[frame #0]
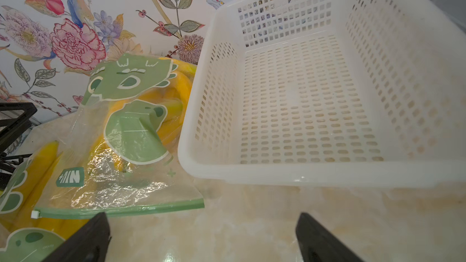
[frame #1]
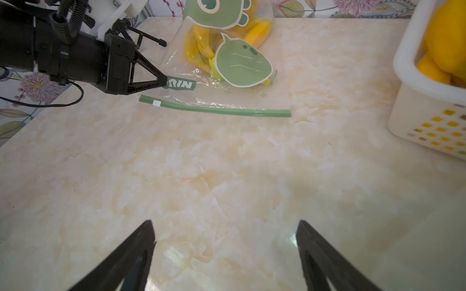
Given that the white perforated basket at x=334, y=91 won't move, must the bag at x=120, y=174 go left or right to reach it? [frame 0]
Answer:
Right
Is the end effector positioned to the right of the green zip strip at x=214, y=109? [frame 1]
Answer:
Yep
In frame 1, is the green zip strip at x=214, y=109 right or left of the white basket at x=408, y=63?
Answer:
Left
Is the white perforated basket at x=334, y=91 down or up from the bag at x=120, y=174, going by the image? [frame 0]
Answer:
Up
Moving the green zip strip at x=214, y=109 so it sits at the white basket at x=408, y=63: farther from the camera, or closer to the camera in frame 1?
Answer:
Closer
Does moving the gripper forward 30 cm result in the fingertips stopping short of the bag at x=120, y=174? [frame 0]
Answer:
Nope
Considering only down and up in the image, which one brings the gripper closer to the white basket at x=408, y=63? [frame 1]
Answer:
Up
